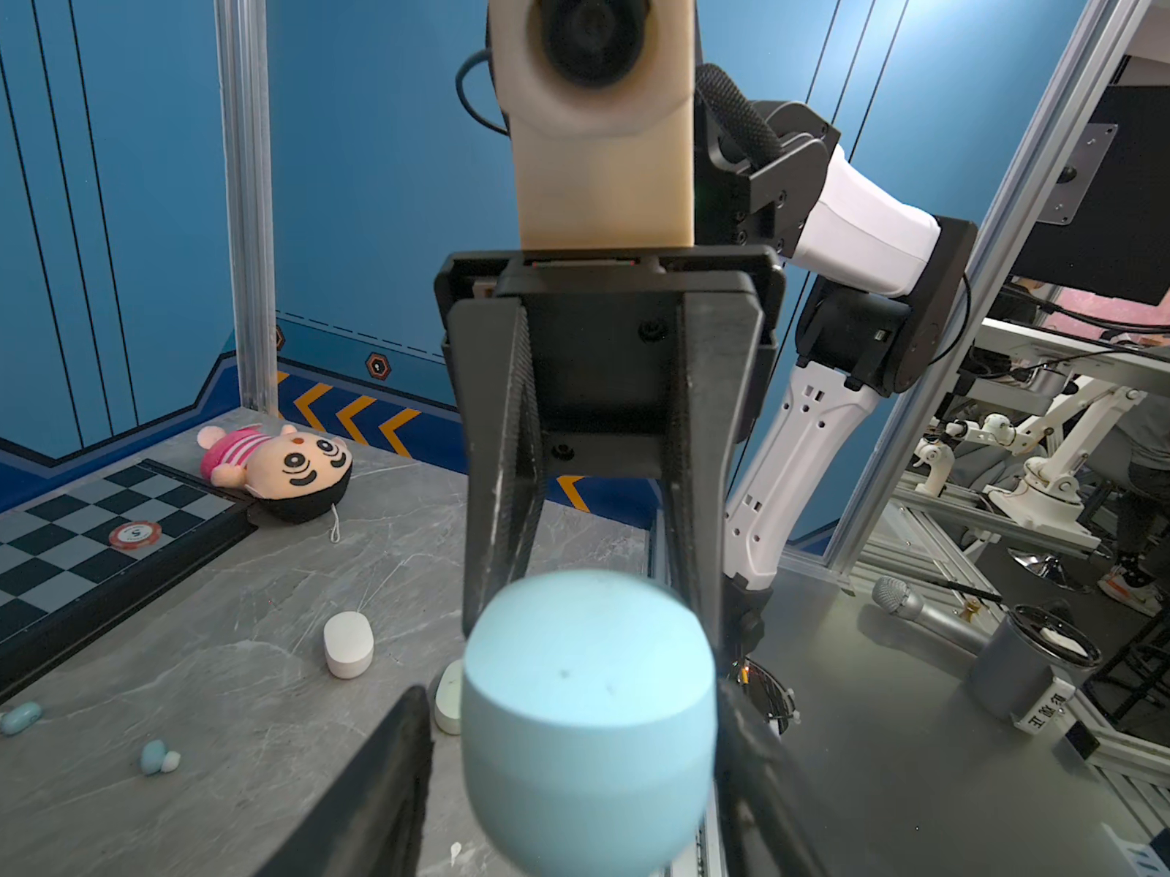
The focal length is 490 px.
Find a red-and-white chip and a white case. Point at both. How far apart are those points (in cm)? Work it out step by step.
Red-and-white chip: at (136, 534), depth ≈ 49.3 cm
White case: at (348, 644), depth ≈ 45.5 cm
Gap across the image ≈ 24.6 cm
Depth gap = 49.3 - 45.5 = 3.8 cm
Total distance = sqrt(gap across the image^2 + depth gap^2) = sqrt(24.6^2 + 3.8^2) = 24.9 cm
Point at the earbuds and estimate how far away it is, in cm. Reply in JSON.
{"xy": [15, 717], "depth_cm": 35.9}
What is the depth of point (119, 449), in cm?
67.6
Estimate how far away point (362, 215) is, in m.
0.75
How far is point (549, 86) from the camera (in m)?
0.09
